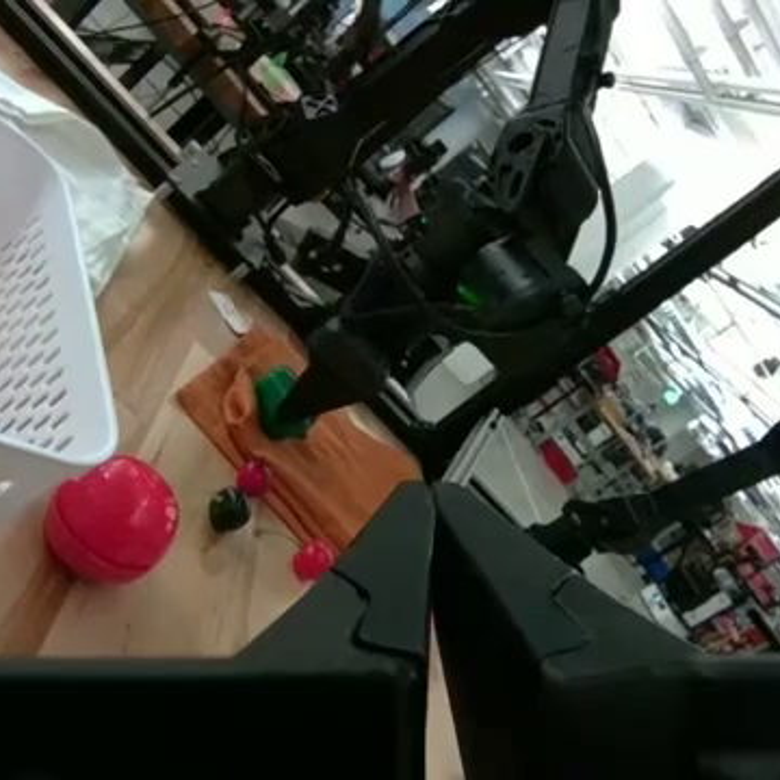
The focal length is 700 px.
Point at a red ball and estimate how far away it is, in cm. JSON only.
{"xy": [115, 510], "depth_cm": 29.4}
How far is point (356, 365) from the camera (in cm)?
50.6
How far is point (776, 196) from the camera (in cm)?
69.6
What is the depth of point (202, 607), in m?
0.353
